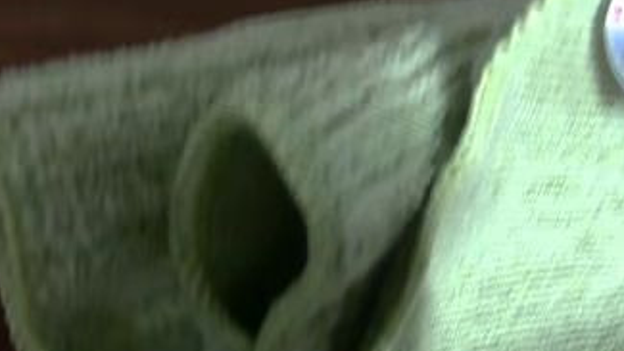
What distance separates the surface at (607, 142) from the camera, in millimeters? about 126 millimeters
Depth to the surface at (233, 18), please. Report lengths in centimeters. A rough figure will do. about 12 centimeters
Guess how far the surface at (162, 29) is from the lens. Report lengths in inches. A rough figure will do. about 5 inches
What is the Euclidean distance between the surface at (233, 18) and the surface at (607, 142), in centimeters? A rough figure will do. about 8 centimeters
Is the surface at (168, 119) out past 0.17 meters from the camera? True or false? false
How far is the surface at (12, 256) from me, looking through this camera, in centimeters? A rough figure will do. about 8 centimeters
